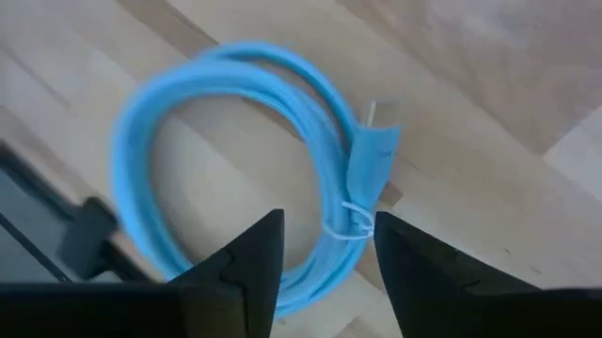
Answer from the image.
Prompt: Please estimate the fingertips' distance from the plug located at [378, 148]. In mm, please. Digits only.
Response: 31

